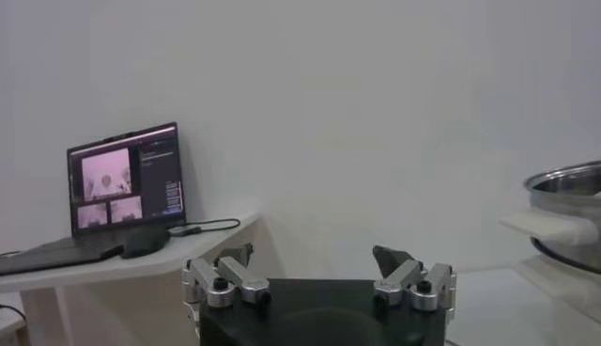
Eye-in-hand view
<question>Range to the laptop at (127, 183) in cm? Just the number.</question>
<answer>81.1</answer>
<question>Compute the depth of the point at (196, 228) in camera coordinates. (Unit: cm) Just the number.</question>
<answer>61.2</answer>
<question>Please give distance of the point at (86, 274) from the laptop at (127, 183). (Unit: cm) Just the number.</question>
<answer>38.2</answer>
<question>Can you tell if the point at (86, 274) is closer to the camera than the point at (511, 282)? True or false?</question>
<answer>true</answer>
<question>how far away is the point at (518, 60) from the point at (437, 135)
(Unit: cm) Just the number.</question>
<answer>20.8</answer>
